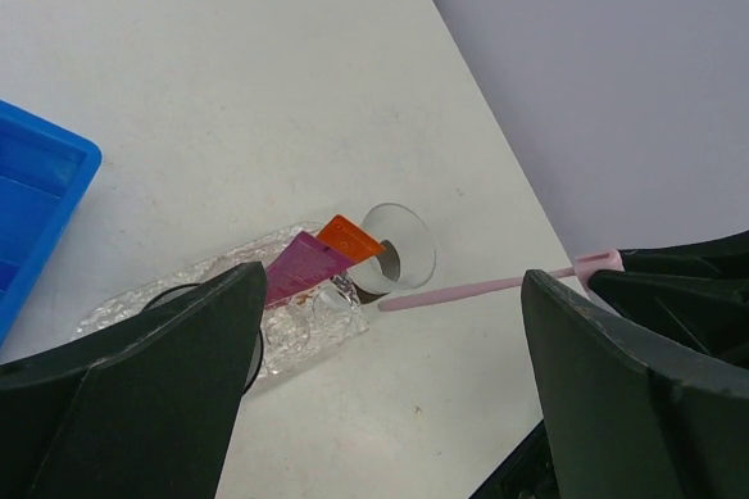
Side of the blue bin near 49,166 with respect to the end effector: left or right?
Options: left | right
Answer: left
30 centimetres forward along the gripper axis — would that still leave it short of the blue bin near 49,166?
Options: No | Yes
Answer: No
